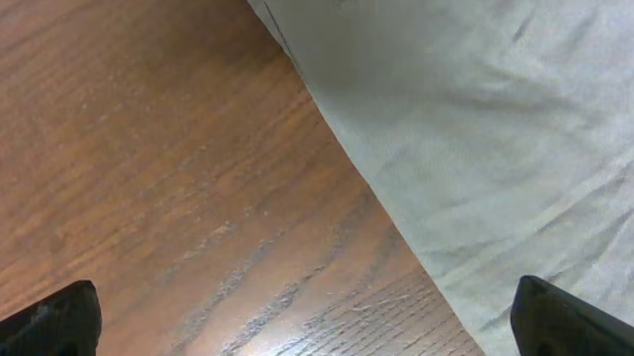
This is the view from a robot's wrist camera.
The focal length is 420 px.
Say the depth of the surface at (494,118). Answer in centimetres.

18.9 centimetres

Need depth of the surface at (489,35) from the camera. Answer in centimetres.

18.6 centimetres

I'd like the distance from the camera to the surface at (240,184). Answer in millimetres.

208 millimetres

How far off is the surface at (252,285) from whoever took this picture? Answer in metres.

0.210 metres

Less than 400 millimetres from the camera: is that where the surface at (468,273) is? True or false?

True

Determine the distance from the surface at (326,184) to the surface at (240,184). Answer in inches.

1.7 inches

